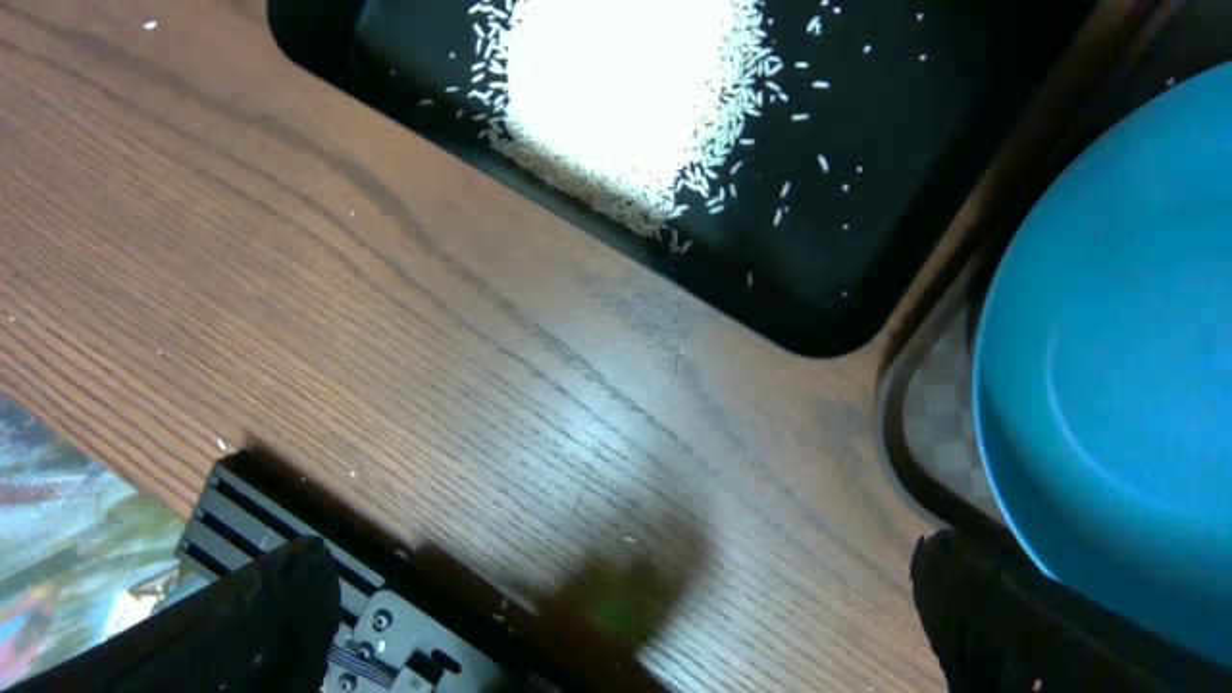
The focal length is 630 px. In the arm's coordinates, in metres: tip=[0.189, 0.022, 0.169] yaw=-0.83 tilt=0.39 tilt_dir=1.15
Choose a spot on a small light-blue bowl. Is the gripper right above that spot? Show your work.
Small light-blue bowl: pixel (1102, 397)
Spot straight below the gripper: (686, 386)
Gap right in the image ≈ 0.161 m
Gap up in the image ≈ 0.003 m
Image right, in the arm's axes = (cos(yaw), sin(yaw)) = (cos(-0.83), sin(-0.83)) = (0.675, -0.738)
Image up, in the arm's axes = (-sin(yaw), cos(yaw)) = (0.738, 0.675)
Move = gap right * image right + gap up * image up = 0.161 * (0.675, -0.738) + 0.003 * (0.738, 0.675) = (0.111, -0.117) m
Goal = tip + move = (0.189, 0.022) + (0.111, -0.117) = (0.300, -0.095) m
Length of the move = sqrt(0.111^2 + (-0.117)^2) = 0.161 m
Lined up (within 0.02 m)? 0.161 >= 0.02, so no
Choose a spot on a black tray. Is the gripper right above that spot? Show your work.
Black tray: pixel (913, 116)
Spot straight below the gripper: (686, 386)
Gap right in the image ≈ 0.086 m
Gap up in the image ≈ 0.111 m
Image right, in the arm's axes = (cos(yaw), sin(yaw)) = (cos(-0.83), sin(-0.83)) = (0.675, -0.738)
Image up, in the arm's axes = (-sin(yaw), cos(yaw)) = (0.738, 0.675)
Move = gap right * image right + gap up * image up = 0.086 * (0.675, -0.738) + 0.111 * (0.738, 0.675) = (0.140, 0.011) m
Goal = tip + move = (0.189, 0.022) + (0.140, 0.011) = (0.329, 0.033) m
Length of the move = sqrt(0.140^2 + 0.011^2) = 0.140 m
Lined up (within 0.02 m)? 0.140 >= 0.02, so no
